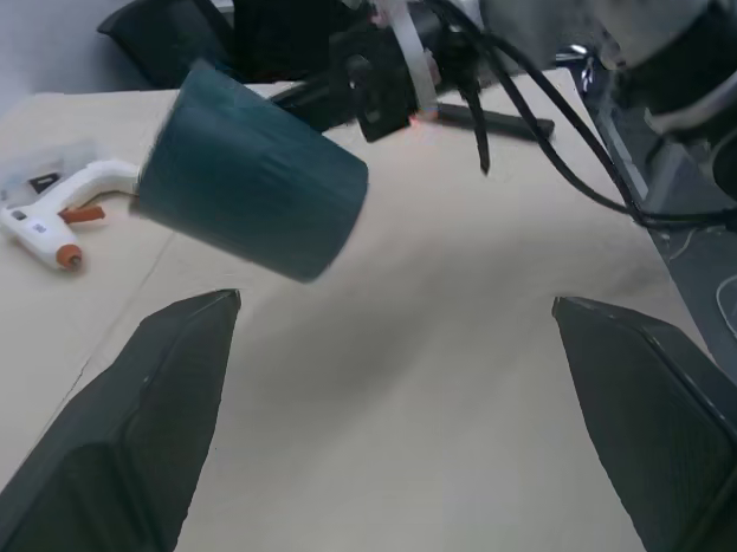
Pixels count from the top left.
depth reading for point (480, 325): 324 millimeters
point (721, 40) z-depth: 234 millimeters
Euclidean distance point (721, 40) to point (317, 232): 225 millimeters
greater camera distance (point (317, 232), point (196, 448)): point (317, 232)
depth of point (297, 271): 232 millimeters
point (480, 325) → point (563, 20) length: 189 millimeters
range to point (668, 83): 252 millimeters
